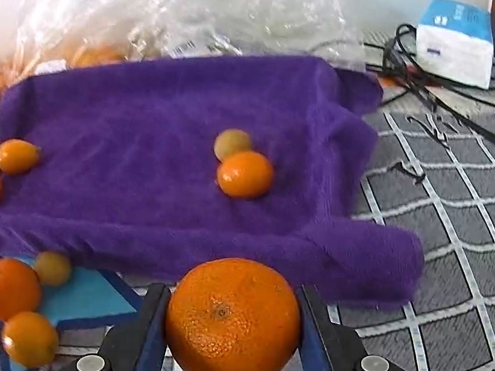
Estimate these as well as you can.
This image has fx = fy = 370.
Q1. Would the round orange @ (233, 326) need a longer hook than the small orange fruit @ (247, 174) to pull it in to the camera? Answer in JSON.
A1. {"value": "no"}

Q2. Suppose the lens is sharp at the distance of the round orange @ (233, 326). Is the small orange fruit @ (247, 174) blurry from being behind the focus or in front of the focus? Answer in JSON.
A2. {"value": "behind the focus"}

